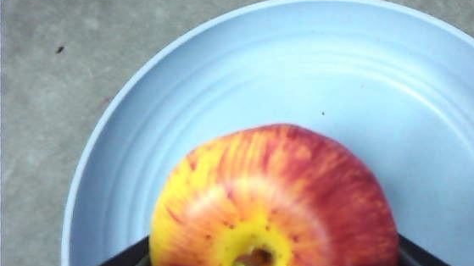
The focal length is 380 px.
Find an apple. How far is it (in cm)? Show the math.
Pixel: (271, 241)
Edge pixels: (150, 245), (397, 245)
Size in the image = 397 − 150 = 247 px
Actual size ≈ 6.2 cm
Depth = focal length × actual size ÷ size in the image = 380 × 6.2 ÷ 247 = 9.5 cm
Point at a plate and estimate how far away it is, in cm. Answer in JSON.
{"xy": [424, 113], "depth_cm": 17.4}
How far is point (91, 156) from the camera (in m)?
0.158
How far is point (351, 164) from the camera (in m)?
0.095
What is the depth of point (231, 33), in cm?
17.4
